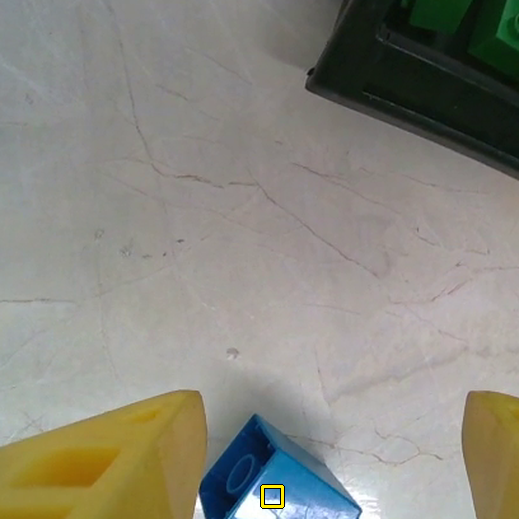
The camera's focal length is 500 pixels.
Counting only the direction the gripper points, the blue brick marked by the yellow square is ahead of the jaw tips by 3.1 centimetres.
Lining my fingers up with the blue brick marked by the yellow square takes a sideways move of 1.8 centimetres to the left.
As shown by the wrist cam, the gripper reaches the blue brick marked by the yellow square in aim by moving down.
